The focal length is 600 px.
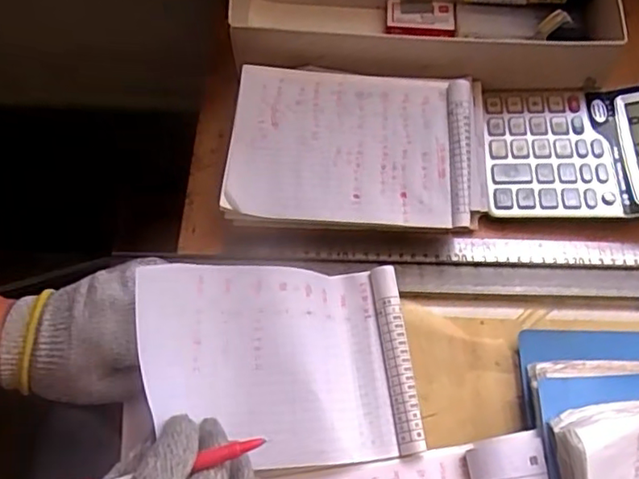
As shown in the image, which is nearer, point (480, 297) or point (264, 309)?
point (264, 309)

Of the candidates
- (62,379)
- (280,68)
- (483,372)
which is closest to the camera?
(62,379)

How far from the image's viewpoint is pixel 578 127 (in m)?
0.532

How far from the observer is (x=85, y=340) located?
1.289 ft

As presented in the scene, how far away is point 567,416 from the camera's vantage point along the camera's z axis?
38.9cm

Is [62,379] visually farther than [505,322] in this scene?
No

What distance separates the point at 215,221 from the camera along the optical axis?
501 millimetres

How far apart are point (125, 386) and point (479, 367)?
25.2 centimetres

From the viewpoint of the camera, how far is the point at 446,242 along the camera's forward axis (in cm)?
49.7

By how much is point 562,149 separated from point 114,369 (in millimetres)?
405

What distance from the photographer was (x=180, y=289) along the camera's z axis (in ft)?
1.313

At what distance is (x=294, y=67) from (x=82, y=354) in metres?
0.287

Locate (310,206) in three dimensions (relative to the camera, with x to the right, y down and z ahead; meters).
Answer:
(-0.006, -0.026, 0.467)

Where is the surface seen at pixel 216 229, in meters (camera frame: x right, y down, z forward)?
(-0.084, -0.008, 0.501)

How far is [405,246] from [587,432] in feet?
0.647

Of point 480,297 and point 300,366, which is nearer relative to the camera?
point 300,366

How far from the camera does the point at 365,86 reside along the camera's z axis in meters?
0.516

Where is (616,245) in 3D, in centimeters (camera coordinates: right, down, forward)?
(25.3, 0.5, 49.7)

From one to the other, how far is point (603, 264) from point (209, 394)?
0.332m

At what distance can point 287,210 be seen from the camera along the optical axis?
46.7 centimetres

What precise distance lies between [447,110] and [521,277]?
0.153 meters

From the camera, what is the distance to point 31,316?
411mm

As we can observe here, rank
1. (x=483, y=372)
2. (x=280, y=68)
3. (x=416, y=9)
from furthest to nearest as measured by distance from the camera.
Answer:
(x=416, y=9) → (x=280, y=68) → (x=483, y=372)
